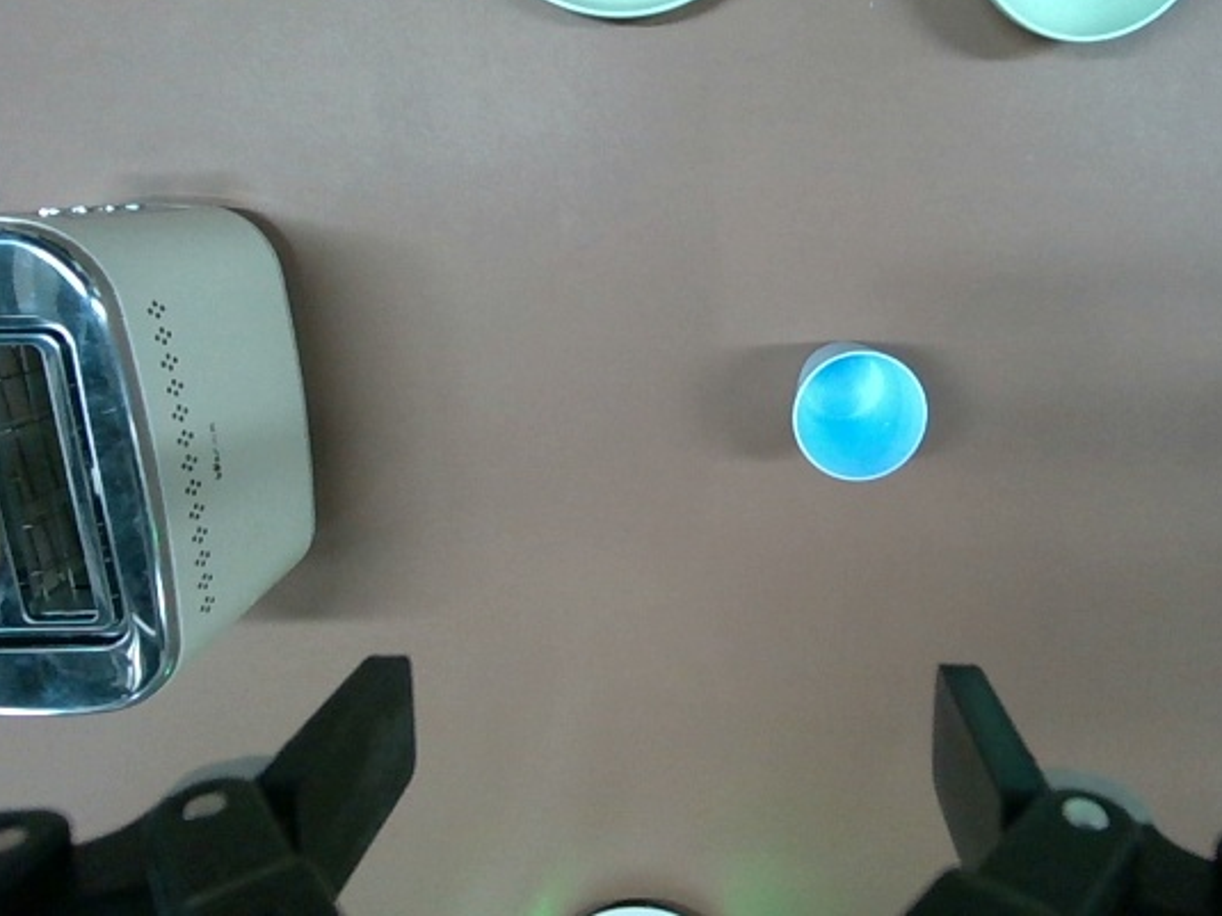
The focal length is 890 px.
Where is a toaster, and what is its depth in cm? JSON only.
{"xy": [154, 464], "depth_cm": 42.6}
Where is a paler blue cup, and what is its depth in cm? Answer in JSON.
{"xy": [857, 419], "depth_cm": 56.9}
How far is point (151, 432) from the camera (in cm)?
42.4
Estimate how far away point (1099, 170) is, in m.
0.56
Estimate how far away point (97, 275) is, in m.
0.40
